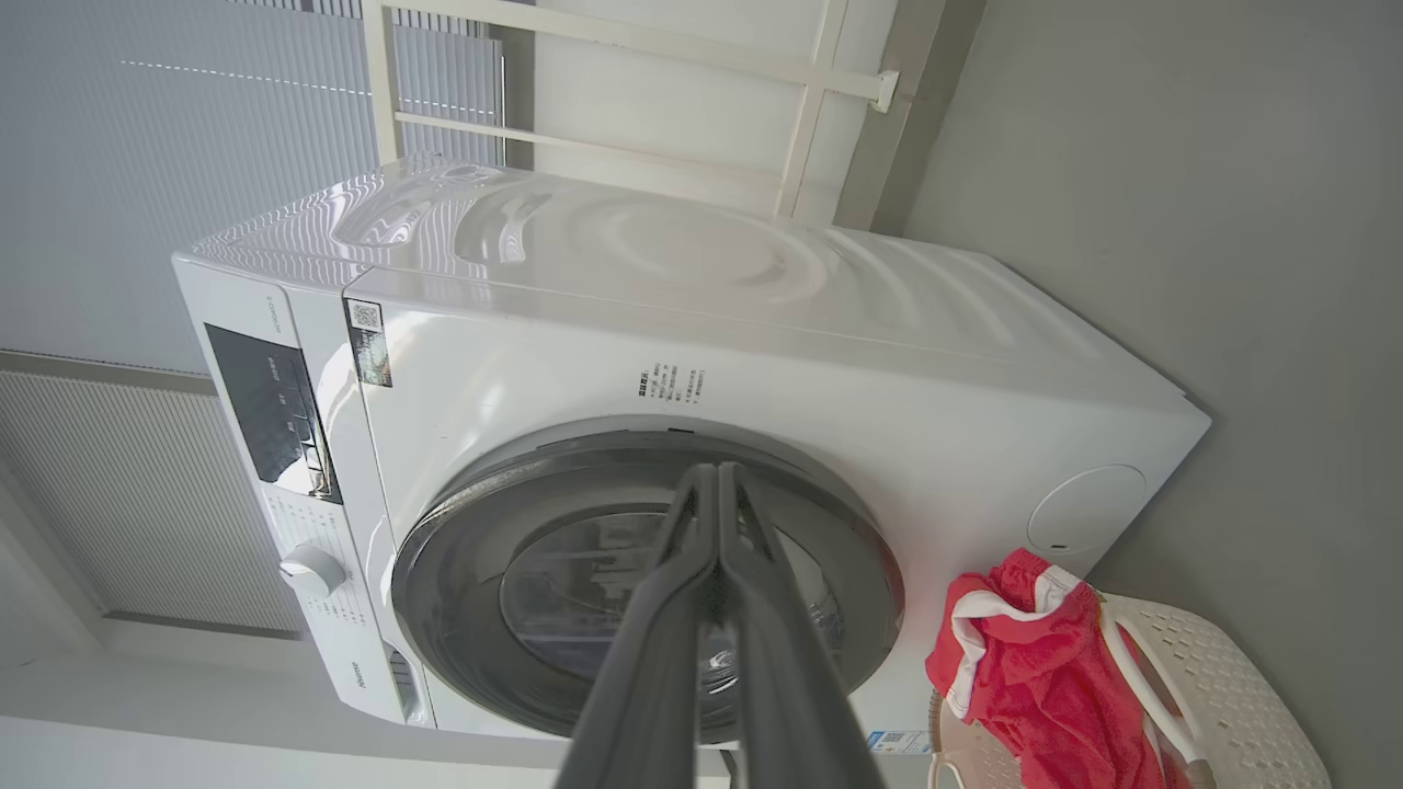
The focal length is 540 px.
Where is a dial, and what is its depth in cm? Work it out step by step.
Pixel: (312, 571)
Edge pixels: (293, 549), (330, 594)
Size in the image = √((330 − 293)² + (594 − 549)²) = 58 px
Physical size ≈ 5.6 cm
Depth = focal length × physical size ÷ size in the image = 540 × 5.6 ÷ 58 = 52.1 cm
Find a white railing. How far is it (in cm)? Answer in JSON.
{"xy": [811, 77], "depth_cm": 111.7}
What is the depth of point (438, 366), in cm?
39.6
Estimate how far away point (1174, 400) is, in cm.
45.3
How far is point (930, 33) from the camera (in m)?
1.03
